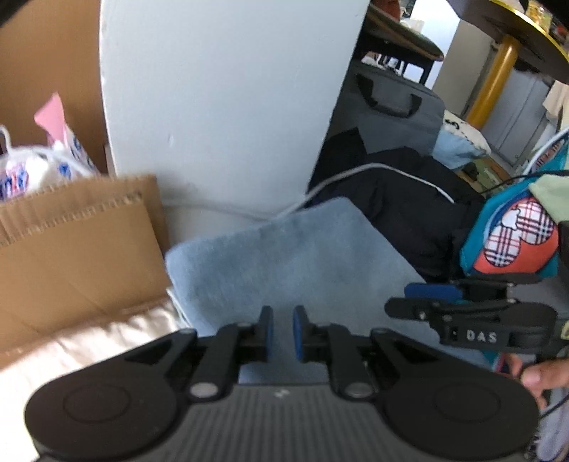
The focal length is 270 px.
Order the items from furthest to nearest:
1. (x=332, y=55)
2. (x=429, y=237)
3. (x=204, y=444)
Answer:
(x=429, y=237) → (x=332, y=55) → (x=204, y=444)

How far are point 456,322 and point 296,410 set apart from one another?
0.451 ft

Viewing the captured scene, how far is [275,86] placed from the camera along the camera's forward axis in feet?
0.750

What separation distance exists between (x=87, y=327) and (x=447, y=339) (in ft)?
1.287

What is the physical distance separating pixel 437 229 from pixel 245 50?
37.0 cm

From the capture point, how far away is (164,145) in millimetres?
213

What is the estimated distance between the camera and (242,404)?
54 mm

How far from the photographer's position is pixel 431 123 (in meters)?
0.518

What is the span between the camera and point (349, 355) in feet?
0.255

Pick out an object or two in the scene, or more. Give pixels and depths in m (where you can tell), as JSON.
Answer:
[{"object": "white panel", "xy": [228, 100], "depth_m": 0.216}, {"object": "cream cloth", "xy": [89, 341], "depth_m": 0.259}, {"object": "folded blue garment", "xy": [285, 256]}, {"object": "cardboard box", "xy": [71, 242], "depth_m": 0.159}]

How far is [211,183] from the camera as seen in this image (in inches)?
11.03

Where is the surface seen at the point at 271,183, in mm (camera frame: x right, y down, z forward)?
(-18, -83, 333)

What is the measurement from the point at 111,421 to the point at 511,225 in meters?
0.337

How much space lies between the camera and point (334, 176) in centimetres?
47.2

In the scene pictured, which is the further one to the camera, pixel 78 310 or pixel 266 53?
pixel 78 310

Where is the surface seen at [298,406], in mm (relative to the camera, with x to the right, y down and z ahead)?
(3, 37, 54)

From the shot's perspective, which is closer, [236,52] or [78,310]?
[236,52]

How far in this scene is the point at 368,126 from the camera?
51.0 centimetres
